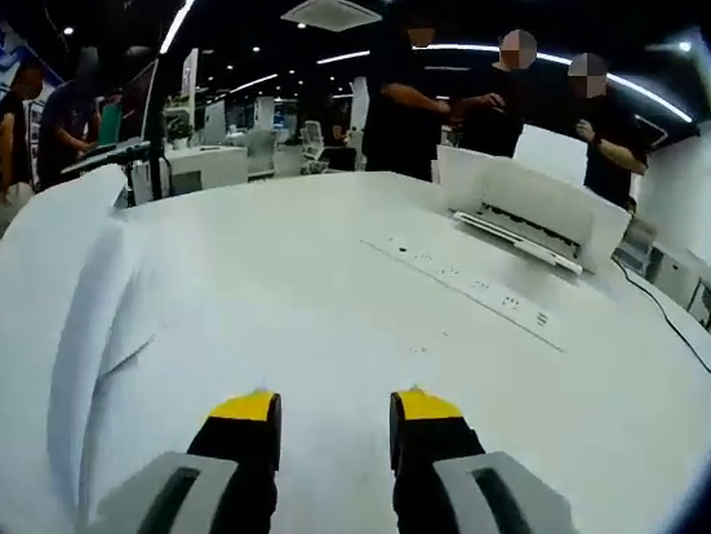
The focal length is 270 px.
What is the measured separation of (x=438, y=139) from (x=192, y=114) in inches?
116.64

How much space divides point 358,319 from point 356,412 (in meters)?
0.090

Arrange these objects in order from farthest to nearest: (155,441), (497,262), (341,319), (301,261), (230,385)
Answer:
1. (497,262)
2. (301,261)
3. (341,319)
4. (230,385)
5. (155,441)

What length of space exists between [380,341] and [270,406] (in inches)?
5.00

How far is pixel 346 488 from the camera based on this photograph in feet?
0.330

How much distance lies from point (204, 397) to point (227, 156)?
1980 mm

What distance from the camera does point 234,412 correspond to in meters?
0.078

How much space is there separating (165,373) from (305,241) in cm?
24.4

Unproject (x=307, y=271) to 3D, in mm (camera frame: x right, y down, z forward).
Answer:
(-50, 5, 284)

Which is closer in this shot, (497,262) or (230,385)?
(230,385)

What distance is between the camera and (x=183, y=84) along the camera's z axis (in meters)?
2.314

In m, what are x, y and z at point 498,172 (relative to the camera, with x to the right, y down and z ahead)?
(0.281, -0.183, 0.454)

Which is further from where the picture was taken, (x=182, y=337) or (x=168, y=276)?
(x=168, y=276)

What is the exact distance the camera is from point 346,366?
0.176 meters

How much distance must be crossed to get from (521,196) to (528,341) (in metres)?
0.362

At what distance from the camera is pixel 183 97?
231.7cm

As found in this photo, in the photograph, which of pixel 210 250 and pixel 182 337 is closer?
pixel 182 337

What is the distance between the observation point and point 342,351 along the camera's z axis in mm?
189

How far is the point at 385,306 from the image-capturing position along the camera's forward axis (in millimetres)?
245

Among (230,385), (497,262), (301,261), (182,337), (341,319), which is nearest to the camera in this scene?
(230,385)

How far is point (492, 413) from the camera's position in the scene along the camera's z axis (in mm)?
145

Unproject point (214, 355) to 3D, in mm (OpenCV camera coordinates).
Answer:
(-98, 63, 166)

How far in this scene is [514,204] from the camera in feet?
1.590
